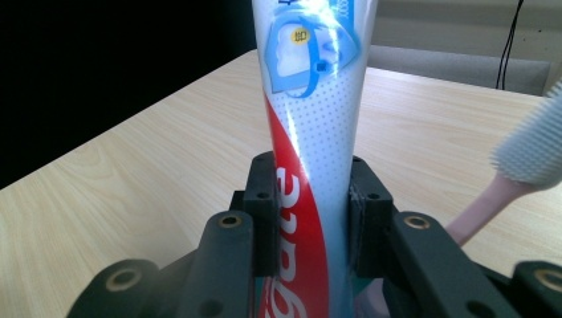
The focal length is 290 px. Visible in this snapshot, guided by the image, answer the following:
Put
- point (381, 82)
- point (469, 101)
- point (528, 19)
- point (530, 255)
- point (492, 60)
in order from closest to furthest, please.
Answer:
point (530, 255)
point (469, 101)
point (381, 82)
point (528, 19)
point (492, 60)

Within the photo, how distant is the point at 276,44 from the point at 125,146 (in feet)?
1.19

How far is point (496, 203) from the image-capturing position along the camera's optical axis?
8.0cm

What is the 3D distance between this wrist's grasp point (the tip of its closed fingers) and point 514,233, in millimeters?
181

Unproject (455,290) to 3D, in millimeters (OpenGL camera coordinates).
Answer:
(31, -23, -50)

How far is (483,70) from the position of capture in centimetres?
114.0

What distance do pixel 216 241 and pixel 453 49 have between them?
1392mm

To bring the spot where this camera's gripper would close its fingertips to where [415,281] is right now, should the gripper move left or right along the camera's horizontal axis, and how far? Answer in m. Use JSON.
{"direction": "right", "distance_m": 0.018}

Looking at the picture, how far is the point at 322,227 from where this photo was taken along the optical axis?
0.09 meters

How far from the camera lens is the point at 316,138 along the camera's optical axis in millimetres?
82

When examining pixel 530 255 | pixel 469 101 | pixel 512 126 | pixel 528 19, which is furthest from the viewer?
pixel 528 19

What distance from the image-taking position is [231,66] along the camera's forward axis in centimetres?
50.5

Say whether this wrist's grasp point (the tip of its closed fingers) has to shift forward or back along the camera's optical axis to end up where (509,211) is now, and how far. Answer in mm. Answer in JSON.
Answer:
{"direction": "forward", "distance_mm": 99}

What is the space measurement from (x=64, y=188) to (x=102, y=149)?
7.1cm

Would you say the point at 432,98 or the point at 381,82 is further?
the point at 381,82

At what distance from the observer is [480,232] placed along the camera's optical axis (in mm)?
203

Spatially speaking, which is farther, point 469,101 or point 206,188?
point 469,101

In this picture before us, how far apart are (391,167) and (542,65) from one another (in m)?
1.19

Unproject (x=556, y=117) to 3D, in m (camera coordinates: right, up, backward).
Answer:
(0.061, 0.009, -0.063)

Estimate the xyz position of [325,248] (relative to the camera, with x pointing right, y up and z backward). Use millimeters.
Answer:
(13, -27, -85)

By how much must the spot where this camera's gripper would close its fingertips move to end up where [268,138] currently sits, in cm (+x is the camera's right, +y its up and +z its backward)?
(-2.3, 3.0, -21.9)

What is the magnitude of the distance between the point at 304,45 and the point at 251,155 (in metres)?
0.24

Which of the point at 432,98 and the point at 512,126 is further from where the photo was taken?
the point at 432,98

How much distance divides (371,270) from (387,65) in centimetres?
148.0

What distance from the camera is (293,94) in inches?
3.12

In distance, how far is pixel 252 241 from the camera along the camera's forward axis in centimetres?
6.4

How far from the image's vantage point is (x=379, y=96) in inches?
14.07
